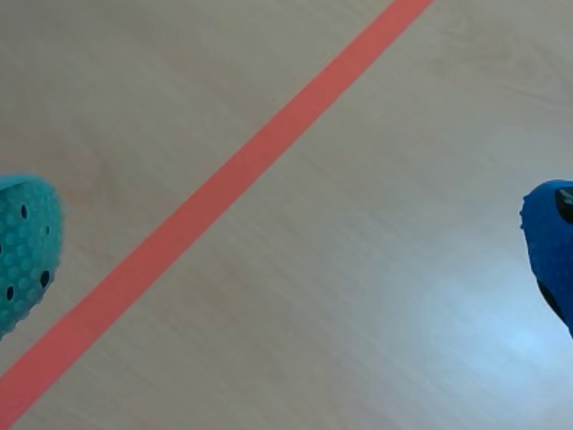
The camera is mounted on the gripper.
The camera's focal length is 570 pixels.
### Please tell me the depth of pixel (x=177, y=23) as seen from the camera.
14.6 inches.

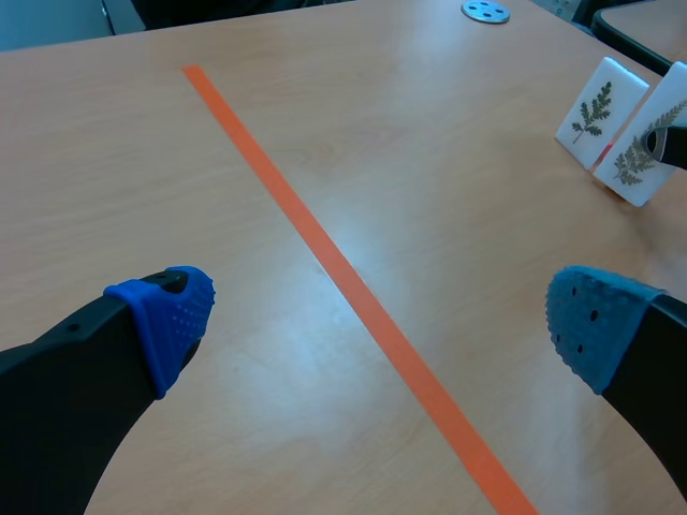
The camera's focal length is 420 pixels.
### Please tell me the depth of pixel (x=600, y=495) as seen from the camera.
9.6 inches.

